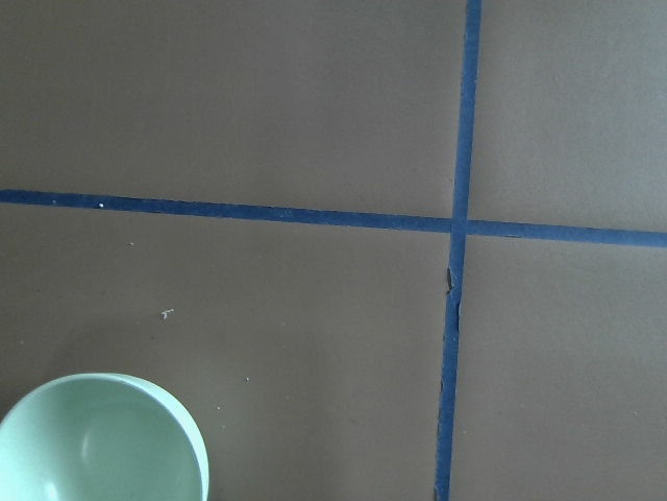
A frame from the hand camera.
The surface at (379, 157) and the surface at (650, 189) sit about 0.183 meters from each other.
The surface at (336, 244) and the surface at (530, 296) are 0.137 meters apart.
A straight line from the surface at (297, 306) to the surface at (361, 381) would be 0.068 meters long.
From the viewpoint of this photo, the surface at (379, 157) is 0.333 meters away.
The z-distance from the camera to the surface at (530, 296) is 0.326 meters.
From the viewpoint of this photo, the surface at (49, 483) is 0.316 meters away.
